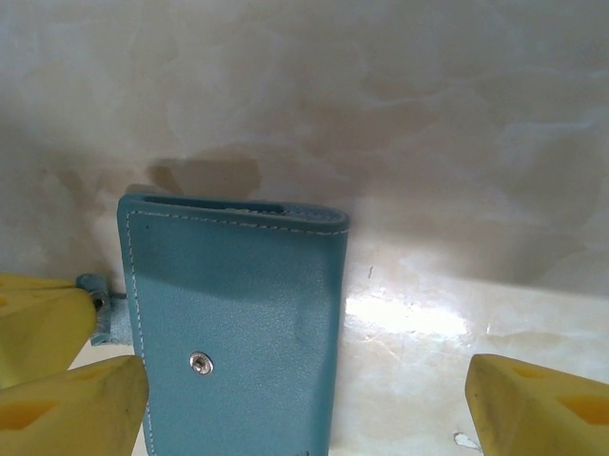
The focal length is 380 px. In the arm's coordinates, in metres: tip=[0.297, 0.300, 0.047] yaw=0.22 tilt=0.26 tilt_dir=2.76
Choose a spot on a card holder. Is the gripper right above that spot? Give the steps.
Card holder: pixel (233, 280)
Spot straight below the gripper: (320, 333)
Error right in the image ≈ -0.026 m
Error up in the image ≈ 0.015 m
Image right, in the arm's axes = (cos(yaw), sin(yaw)) = (cos(0.22), sin(0.22)) = (0.976, 0.218)
Image up, in the arm's axes = (-sin(yaw), cos(yaw)) = (-0.218, 0.976)
Move = error right × image right + error up × image up = -0.026 × (0.976, 0.218) + 0.015 × (-0.218, 0.976) = (-0.029, 0.009) m
Goal = tip + move = (0.297, 0.300) + (-0.029, 0.009) = (0.268, 0.309) m
Distance to move = √((-0.029)² + 0.009²) = 0.030 m
Lined up (within 0.02 m)? 0.030 ≥ 0.02, so no
